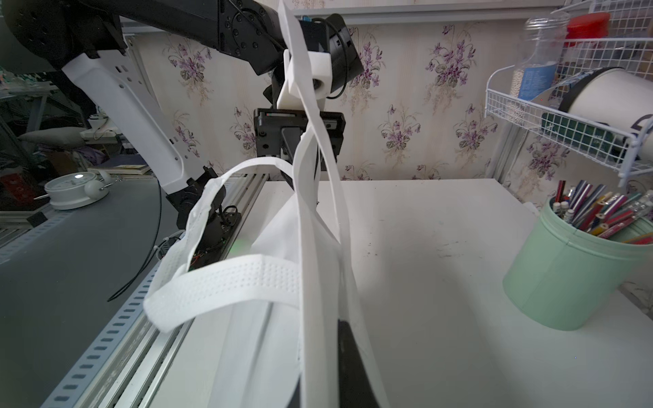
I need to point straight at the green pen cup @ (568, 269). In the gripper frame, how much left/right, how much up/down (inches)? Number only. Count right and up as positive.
(+12.0, -4.5)
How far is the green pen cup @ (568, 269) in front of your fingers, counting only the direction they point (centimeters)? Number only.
16.7
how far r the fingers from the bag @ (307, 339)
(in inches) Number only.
1.3
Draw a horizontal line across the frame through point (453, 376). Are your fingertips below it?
no
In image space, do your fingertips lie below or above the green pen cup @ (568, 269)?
below
